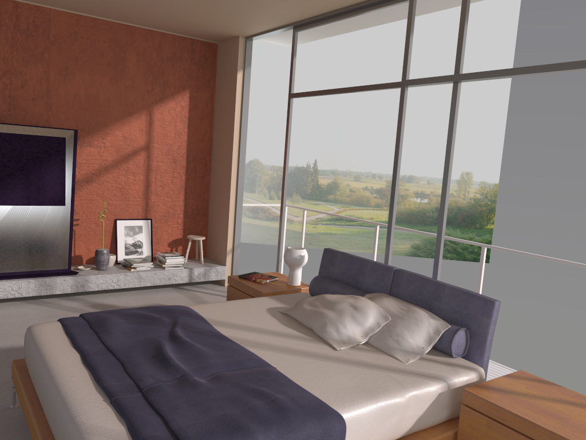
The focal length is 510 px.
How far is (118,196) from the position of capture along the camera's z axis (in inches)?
245

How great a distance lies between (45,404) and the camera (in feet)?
8.13

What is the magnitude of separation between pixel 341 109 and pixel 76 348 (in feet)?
69.0

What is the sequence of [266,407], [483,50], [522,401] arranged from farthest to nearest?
1. [483,50]
2. [522,401]
3. [266,407]

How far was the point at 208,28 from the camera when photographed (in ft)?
19.7

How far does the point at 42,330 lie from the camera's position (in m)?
3.09

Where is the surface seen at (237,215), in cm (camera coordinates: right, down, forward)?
(-72, -6, 653)

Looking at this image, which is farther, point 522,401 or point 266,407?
point 522,401

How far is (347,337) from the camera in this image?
3223 mm

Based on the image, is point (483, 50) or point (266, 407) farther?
point (483, 50)

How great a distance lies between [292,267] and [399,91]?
19.5m

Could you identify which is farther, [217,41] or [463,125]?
[463,125]

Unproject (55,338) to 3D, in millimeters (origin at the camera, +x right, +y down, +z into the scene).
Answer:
(-1392, 692, 2972)

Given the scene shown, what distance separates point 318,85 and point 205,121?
55.3ft

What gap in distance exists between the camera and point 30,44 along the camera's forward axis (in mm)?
5463

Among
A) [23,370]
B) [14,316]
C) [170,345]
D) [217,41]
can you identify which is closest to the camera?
[170,345]

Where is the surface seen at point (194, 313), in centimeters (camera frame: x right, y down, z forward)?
(-69, 66, 355)

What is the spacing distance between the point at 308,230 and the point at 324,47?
27.0 ft

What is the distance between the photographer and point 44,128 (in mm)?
5304

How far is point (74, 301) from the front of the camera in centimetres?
554

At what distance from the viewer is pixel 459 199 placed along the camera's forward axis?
2288 centimetres

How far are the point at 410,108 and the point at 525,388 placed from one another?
21.1m

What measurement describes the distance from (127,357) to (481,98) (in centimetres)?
2249
